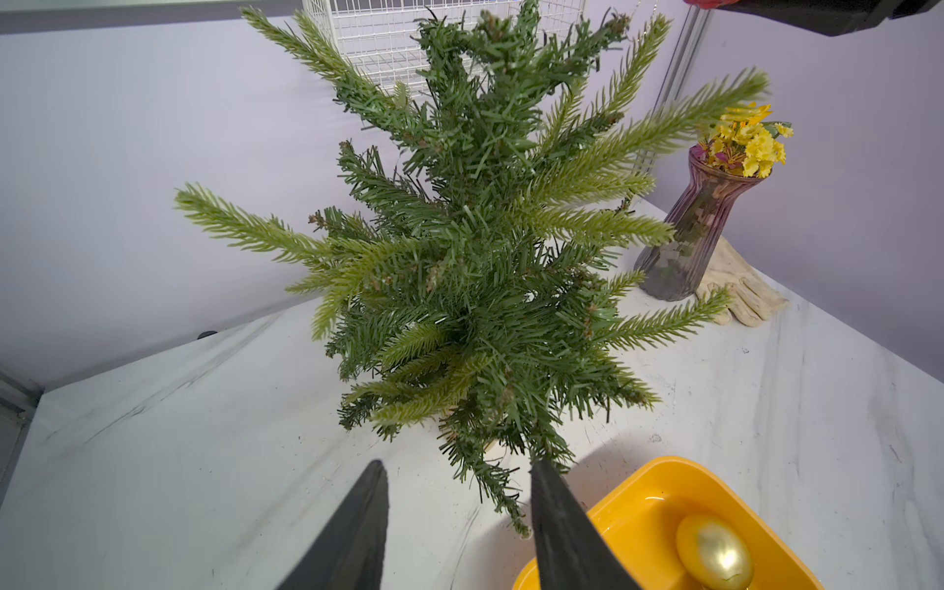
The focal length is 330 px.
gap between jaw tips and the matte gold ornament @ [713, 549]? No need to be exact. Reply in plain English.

My estimate: 34cm.

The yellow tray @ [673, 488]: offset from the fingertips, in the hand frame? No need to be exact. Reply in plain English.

22cm right, 24cm down and 16cm forward, relative to the hand.

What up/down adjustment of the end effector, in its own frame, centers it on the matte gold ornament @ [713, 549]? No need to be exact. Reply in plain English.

For the arm to point straight at the matte gold ornament @ [713, 549], its up/down shift in the gripper's frame is 24cm down.

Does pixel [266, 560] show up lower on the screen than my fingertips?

Yes.

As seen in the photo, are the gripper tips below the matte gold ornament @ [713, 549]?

No.

